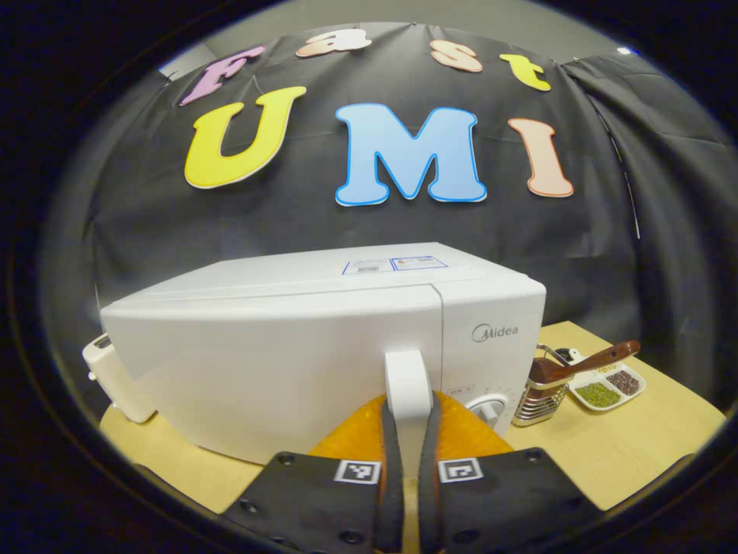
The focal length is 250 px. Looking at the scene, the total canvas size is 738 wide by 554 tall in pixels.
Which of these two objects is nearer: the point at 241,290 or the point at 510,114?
the point at 241,290

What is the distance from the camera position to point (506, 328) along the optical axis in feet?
0.460

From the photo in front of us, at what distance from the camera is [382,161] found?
0.511 metres

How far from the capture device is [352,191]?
0.518 m

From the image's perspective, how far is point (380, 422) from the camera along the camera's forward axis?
0.106 m

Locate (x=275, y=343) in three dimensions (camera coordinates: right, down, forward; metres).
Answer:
(-0.060, 0.046, 0.141)

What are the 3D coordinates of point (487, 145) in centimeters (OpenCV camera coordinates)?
(29.4, -39.9, 50.2)

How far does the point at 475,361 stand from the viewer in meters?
0.147

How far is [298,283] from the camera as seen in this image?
18.8cm

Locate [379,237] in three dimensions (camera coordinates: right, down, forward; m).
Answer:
(0.022, -0.100, 0.537)

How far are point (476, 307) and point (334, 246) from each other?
1.435 feet

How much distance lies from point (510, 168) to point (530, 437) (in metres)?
0.677

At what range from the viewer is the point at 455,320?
0.139 m

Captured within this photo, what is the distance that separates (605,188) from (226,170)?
1.146 m

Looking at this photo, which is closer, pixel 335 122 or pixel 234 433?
pixel 234 433

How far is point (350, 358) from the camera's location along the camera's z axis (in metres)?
0.144

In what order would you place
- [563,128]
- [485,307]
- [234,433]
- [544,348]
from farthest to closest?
[563,128] → [544,348] → [234,433] → [485,307]

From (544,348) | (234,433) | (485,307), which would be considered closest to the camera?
(485,307)

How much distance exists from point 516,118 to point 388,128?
0.408 meters

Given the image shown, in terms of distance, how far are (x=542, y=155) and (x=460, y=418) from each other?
0.772 m

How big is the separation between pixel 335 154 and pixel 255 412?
556 millimetres

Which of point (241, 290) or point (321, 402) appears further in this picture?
point (241, 290)

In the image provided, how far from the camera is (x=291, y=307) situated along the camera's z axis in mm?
142
